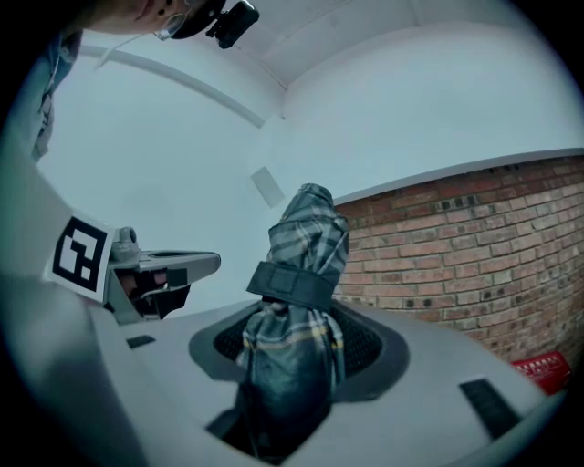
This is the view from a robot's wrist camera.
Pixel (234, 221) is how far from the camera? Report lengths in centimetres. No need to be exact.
~69 cm
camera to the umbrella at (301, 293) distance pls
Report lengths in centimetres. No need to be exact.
~8 cm
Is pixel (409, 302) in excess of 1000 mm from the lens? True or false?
False
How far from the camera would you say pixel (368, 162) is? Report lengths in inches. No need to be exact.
~22 in
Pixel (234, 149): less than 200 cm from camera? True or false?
True
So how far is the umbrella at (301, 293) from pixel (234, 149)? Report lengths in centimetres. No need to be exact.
~94 cm
